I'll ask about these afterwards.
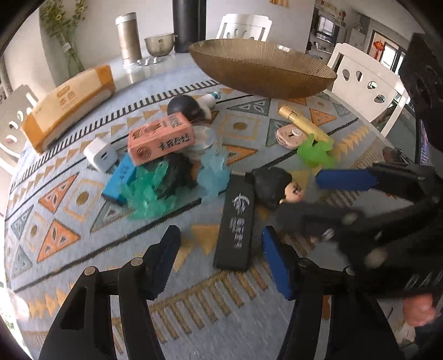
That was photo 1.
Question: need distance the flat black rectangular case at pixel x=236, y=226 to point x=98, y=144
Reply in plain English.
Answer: Just about 15.6cm.

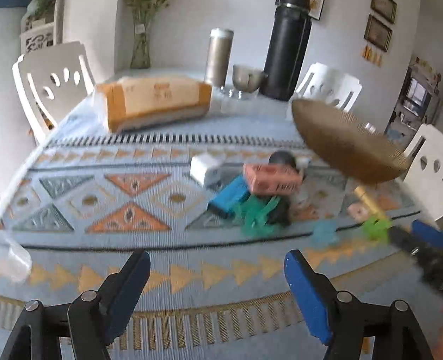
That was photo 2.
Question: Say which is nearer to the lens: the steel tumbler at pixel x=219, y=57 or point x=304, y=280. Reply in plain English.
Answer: Point x=304, y=280 is nearer.

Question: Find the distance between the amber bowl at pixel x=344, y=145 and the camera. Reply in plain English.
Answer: Approximately 26.4cm.

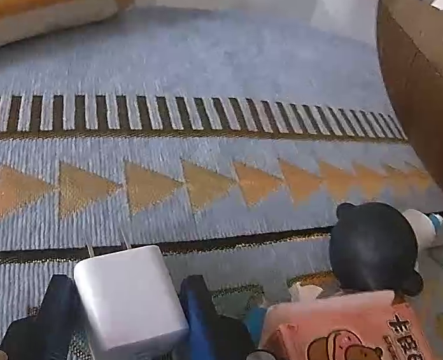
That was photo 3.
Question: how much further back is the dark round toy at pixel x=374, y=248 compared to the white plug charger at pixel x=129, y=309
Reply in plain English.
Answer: Roughly 4.4cm farther from the camera.

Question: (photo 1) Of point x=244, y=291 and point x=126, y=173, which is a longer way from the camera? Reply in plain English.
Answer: Point x=126, y=173.

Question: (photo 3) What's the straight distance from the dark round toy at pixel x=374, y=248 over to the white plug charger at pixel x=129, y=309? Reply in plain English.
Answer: I get 9.6cm.

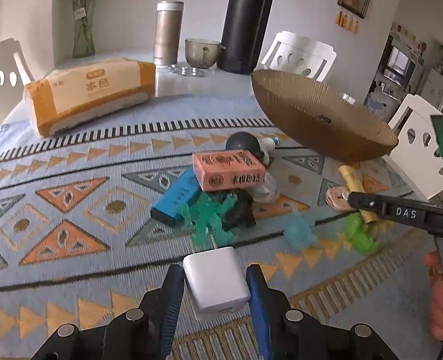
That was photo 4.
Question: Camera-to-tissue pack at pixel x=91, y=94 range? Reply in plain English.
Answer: I'd estimate 27.3cm.

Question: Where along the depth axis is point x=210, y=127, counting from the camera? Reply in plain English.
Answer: The camera is 32.9cm from point x=210, y=127.

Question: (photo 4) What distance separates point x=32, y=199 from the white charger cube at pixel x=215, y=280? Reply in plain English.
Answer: approx 20.6cm

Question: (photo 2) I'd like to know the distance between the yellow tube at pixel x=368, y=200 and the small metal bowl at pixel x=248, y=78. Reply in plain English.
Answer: Roughly 50.6cm in a straight line.

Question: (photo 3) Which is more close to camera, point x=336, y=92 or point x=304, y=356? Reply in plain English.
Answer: Pretty sure it's point x=304, y=356.

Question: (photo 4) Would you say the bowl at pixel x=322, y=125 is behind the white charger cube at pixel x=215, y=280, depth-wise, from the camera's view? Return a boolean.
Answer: true

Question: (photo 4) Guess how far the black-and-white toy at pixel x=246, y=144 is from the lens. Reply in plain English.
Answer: It's about 25.3cm away.

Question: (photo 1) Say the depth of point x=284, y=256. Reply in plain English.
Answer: Estimated at 8.0cm.

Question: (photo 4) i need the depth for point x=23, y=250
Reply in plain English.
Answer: Point x=23, y=250 sits about 13.7cm away.

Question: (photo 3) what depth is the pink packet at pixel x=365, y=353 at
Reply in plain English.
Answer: Close to 10.2cm.

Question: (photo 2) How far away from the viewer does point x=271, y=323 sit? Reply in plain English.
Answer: Point x=271, y=323 sits about 13.7cm away.

